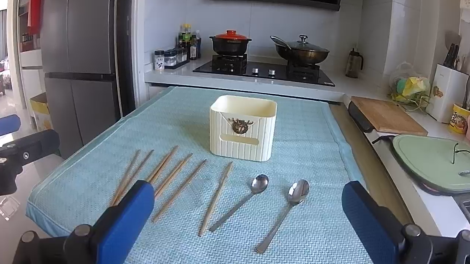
Carrying the black pot seen at column 229, row 44 to the wooden board seen at column 387, row 117 means a horizontal move to the right in the frame.
the black pot seen at column 229, row 44 is the destination; in depth from the camera, the larger spoon seen at column 299, row 191 goes farther
Considering only the image's vertical axis, the way the black pot seen at column 229, row 44 lies from the larger spoon seen at column 299, row 191 is up.
